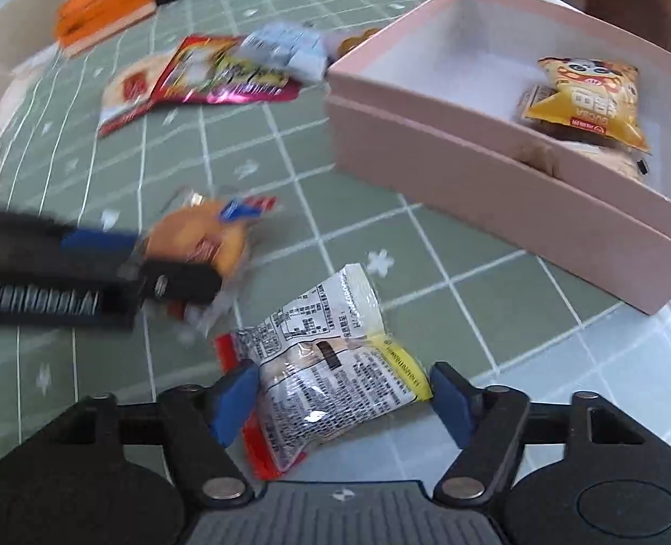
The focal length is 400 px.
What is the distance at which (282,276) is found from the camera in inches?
7.85

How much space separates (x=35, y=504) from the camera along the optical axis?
0.138 feet

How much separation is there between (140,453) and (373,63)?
0.227 metres

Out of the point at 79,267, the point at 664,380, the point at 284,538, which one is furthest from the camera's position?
the point at 664,380

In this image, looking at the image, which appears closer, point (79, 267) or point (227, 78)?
point (79, 267)

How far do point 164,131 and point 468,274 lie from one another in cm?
24.5

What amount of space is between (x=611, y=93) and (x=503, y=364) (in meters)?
0.190

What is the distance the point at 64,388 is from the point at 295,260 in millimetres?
146

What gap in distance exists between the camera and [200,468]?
61 millimetres

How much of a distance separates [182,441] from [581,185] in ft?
0.540

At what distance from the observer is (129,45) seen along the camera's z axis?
411mm

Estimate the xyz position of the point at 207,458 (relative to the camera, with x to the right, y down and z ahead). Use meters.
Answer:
(-0.023, 0.033, 0.065)

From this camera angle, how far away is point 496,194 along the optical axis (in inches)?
6.93

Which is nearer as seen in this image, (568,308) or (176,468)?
(176,468)

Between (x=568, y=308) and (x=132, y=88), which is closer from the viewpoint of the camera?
(x=568, y=308)

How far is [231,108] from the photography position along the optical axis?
11.32 inches

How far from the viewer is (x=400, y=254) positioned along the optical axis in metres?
0.199

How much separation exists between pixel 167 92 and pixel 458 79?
0.233 m

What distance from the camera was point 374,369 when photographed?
12.9 cm

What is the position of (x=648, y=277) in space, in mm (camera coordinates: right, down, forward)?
(145, 2, 148)

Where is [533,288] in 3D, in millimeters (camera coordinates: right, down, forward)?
(96, 8, 181)

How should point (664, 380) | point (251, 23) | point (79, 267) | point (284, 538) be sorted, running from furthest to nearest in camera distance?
point (251, 23) → point (664, 380) → point (79, 267) → point (284, 538)

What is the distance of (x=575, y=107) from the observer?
201 millimetres
